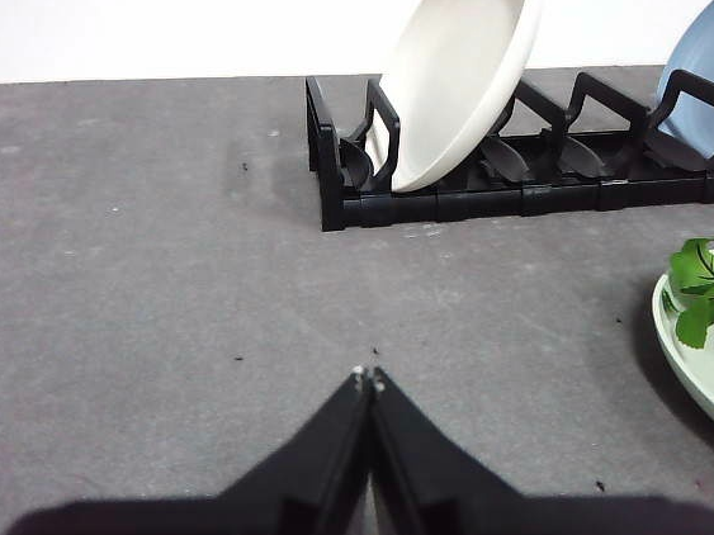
Which is nearer to us in this shot, point (415, 389) or the plate rack at (524, 181)?
Options: the plate rack at (524, 181) | point (415, 389)
-> point (415, 389)
what's the real distance the plate rack at (524, 181) to point (429, 468)
Options: 119 cm | 68 cm | 39 cm
-> 39 cm
what's the real distance point (649, 325) to point (109, 140)
Options: 98 cm | 24 cm | 48 cm | 198 cm
-> 48 cm
i need the depth for point (649, 325)
Options: 33 cm | 50 cm
-> 33 cm
